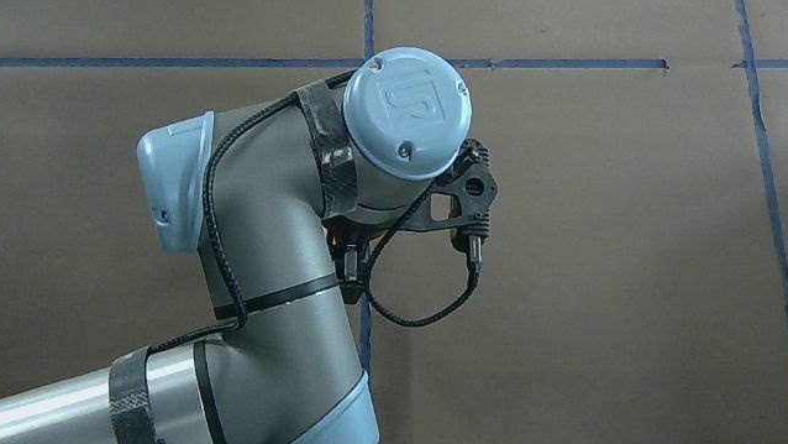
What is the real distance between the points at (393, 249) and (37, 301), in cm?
33.6
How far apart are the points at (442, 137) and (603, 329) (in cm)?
38.8
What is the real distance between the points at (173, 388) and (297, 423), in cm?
7.1
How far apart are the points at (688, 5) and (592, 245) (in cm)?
29.7
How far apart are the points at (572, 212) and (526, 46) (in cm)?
18.3
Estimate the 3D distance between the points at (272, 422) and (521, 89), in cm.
50.9
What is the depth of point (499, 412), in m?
0.775
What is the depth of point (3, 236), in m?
0.827
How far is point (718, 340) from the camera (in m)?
0.796
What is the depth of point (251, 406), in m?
0.477
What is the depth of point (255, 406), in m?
0.477
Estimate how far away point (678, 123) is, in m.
0.881
